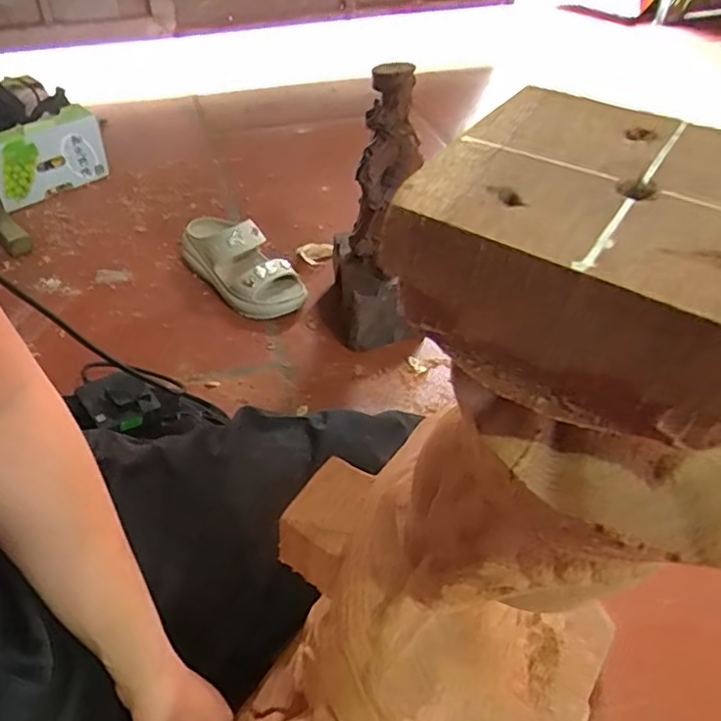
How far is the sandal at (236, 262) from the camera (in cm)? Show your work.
Edges: (195, 218), (291, 313)
Real size: about 21.0 cm
Size in the image = sqrt((291 - 195)^2 + (313 - 218)^2) = 135 px
Focal length: about 590 px
Depth = focal length * real size / size in the image = 590 * 21.0 / 135 = 91.8 cm
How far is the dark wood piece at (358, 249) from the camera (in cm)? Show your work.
Edges: (389, 62), (365, 351)
Real size: about 37.5 cm
Size in the image = sqrt((389 - 365)^2 + (351 - 62)^2) = 290 px
Depth = focal length * real size / size in the image = 590 * 37.5 / 290 = 76.3 cm
